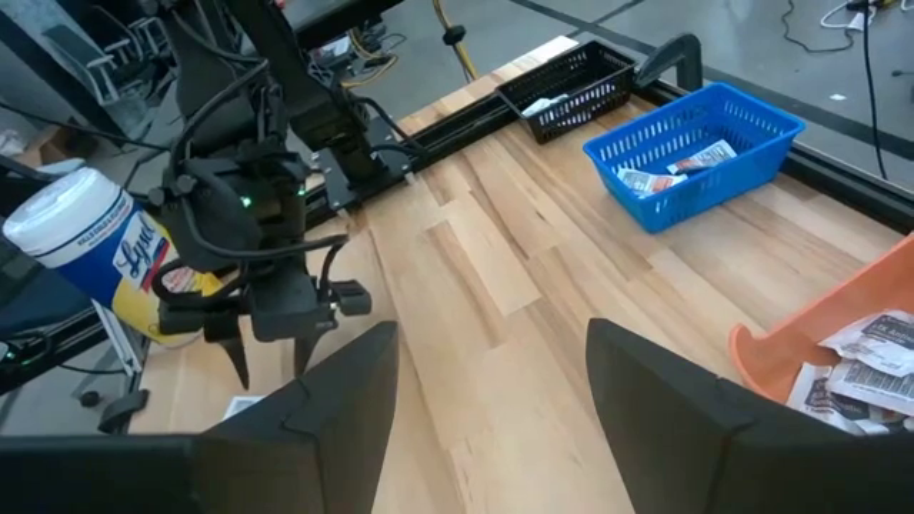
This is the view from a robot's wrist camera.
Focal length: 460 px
left-right and up-down from the gripper's centerline to the orange bin at [769, 357] = right by 190 millimetres; down by 105 millimetres
gripper approach offset of the white packet at [874, 341] = 156 millimetres
distance camera to the orange bin at [769, 357] = 291 millimetres
the white packet at [874, 341] left/right from fingers = right by 255 millimetres
the white packet at [874, 341] vertical alignment error from the tool axis, hand camera = down by 94 millimetres
